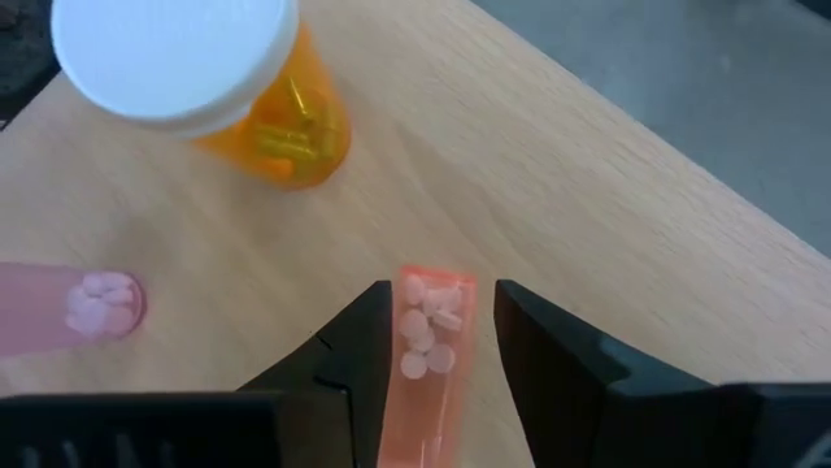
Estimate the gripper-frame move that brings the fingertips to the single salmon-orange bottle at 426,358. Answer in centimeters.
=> 1cm left, 2cm down, 0cm forward
